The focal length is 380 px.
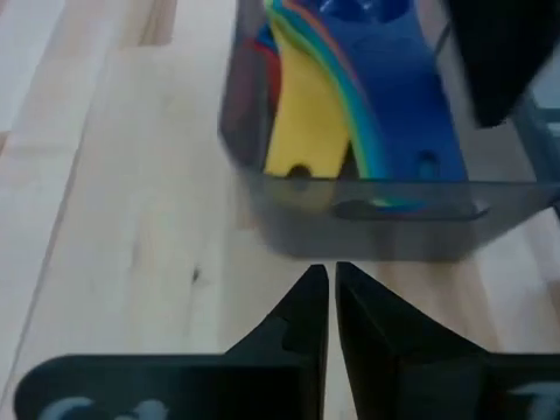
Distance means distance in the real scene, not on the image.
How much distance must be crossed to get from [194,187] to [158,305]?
6.8cm

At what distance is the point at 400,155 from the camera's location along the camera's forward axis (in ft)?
0.47

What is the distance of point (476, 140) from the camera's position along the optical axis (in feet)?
0.76

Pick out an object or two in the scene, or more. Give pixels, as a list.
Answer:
- basket [408,216]

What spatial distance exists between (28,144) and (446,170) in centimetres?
23.5

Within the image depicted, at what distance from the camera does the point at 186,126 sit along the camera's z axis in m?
0.24

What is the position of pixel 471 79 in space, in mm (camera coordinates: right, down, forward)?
(71, -48, 137)

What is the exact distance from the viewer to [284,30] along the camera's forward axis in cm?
17.5

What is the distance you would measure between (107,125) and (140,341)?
13.8 cm

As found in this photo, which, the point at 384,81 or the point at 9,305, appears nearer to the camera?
the point at 384,81

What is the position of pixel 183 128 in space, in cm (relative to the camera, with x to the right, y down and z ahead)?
(-6.0, -5.0, 23.8)

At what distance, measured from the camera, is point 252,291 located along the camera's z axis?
18.5 centimetres

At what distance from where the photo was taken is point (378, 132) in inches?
5.79

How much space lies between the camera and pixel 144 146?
0.759ft

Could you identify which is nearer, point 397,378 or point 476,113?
point 397,378

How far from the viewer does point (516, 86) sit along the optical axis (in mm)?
137

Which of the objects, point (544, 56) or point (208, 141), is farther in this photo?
point (208, 141)

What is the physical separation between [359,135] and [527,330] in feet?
0.41
